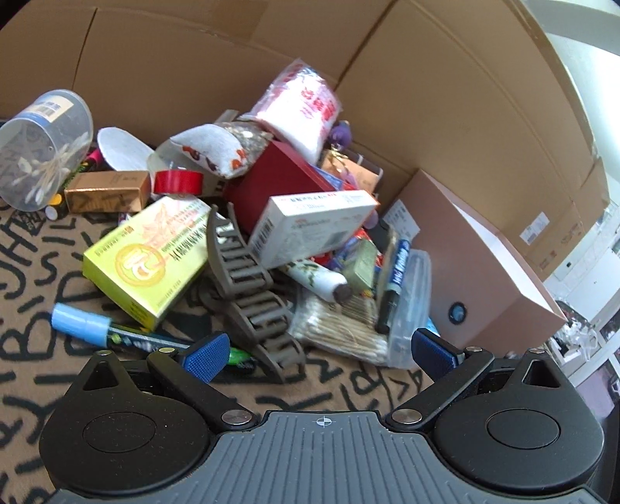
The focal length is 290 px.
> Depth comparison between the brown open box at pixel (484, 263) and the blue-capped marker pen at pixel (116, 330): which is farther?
The brown open box.
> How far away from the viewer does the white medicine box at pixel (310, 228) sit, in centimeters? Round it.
Approximately 22 centimeters.
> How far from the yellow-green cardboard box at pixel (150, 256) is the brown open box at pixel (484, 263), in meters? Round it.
Approximately 0.32 meters.
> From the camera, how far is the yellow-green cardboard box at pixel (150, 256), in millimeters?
Approximately 171 millimeters.
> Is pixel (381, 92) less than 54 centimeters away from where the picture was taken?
Yes.
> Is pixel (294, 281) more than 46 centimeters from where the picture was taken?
No.
